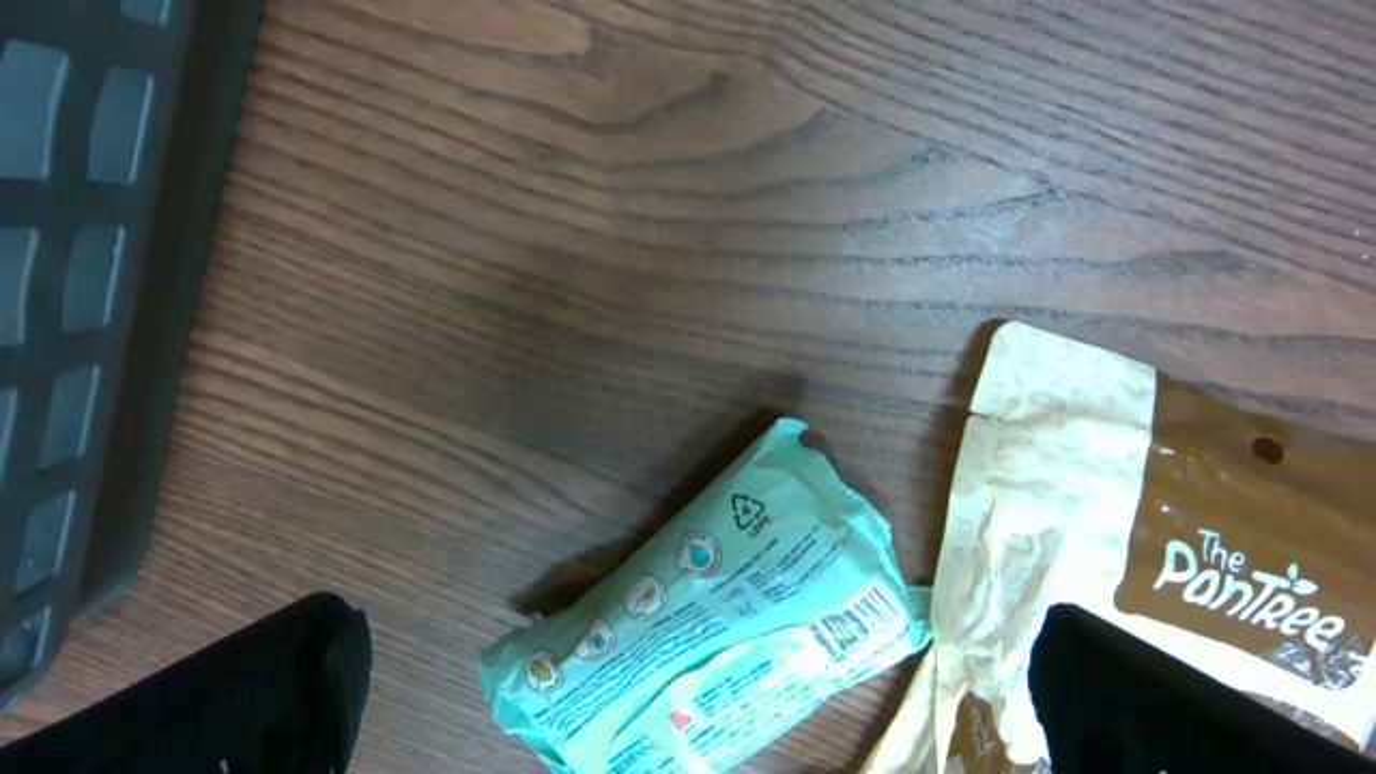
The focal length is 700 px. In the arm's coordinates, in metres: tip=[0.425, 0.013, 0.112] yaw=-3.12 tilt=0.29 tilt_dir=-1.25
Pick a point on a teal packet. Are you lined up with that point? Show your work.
Teal packet: pixel (757, 609)
Going straight down, the gripper lands at: (722, 432)
Error right in the picture ≈ 0.011 m
Error up in the picture ≈ -0.043 m
Picture right, in the arm's axes = (cos(yaw), sin(yaw)) = (cos(-3.12), sin(-3.12)) = (-1.000, -0.022)
Picture up, in the arm's axes = (-sin(yaw), cos(yaw)) = (0.022, -1.000)
Move = error right × picture right + error up × picture up = 0.011 × (-1.000, -0.022) + (-0.043) × (0.022, -1.000) = (-0.012, 0.043) m
New position = tip + move = (0.425, 0.013) + (-0.012, 0.043) = (0.413, 0.056) m
Length of the move = √((-0.012)² + 0.043²) = 0.045 m
Lined up (within 0.02 m)? 0.045 ≥ 0.02, so no
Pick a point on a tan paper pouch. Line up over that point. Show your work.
Tan paper pouch: pixel (1164, 508)
Going straight down, the gripper lands at: (722, 432)
Error right in the picture ≈ 0.111 m
Error up in the picture ≈ -0.008 m
Picture right, in the arm's axes = (cos(yaw), sin(yaw)) = (cos(-3.12), sin(-3.12)) = (-1.000, -0.022)
Picture up, in the arm's axes = (-sin(yaw), cos(yaw)) = (0.022, -1.000)
Move = error right × picture right + error up × picture up = 0.111 × (-1.000, -0.022) + (-0.008) × (0.022, -1.000) = (-0.111, 0.006) m
New position = tip + move = (0.425, 0.013) + (-0.111, 0.006) = (0.314, 0.019) m
Length of the move = √((-0.111)² + 0.006²) = 0.111 m
Already lined up (within 0.02 m)? 0.111 ≥ 0.02, so no
